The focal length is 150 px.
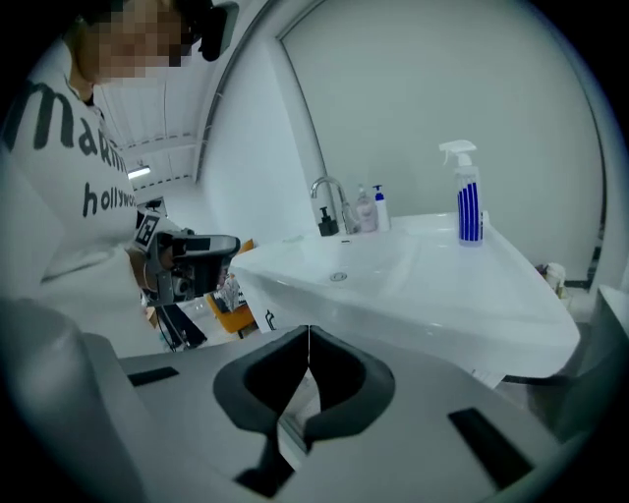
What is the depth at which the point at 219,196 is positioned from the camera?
2057 mm

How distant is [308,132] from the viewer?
0.792 m

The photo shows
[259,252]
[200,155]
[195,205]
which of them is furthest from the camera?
[195,205]

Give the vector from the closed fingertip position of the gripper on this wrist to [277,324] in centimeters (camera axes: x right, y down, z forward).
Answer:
(-11.7, 21.6, 41.3)

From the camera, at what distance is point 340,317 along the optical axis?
0.648ft

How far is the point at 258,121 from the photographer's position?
34.38 inches

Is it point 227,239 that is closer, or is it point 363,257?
point 227,239

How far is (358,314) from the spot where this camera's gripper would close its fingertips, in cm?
9.8

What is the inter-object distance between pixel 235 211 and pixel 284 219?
1.070 meters

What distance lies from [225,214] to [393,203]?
228.2cm

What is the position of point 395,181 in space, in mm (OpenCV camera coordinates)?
(419, -355, 629)

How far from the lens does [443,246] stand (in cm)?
30.6

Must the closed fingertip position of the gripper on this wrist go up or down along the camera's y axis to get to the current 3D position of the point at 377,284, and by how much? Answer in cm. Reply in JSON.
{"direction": "down", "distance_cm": 5.0}

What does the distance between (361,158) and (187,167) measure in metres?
4.086

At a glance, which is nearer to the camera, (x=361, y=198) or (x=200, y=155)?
(x=361, y=198)

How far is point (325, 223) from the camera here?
0.683 metres

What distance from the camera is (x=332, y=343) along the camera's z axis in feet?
0.264

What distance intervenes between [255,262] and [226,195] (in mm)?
1716

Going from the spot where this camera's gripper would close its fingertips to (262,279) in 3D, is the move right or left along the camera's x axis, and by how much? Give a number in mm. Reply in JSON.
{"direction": "left", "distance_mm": 114}

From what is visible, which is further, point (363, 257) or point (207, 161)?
point (207, 161)

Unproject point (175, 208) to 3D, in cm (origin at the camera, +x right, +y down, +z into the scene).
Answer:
(-328.1, -108.5, 277.7)

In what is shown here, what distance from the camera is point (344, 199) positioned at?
0.600 meters

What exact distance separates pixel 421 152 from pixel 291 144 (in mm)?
694

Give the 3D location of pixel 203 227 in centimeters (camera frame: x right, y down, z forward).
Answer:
(-269.0, -65.5, 324.6)

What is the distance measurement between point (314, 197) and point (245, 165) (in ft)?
3.587

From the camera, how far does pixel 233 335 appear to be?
1196mm

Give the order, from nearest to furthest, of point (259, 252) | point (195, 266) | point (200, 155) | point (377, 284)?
point (195, 266) → point (377, 284) → point (259, 252) → point (200, 155)
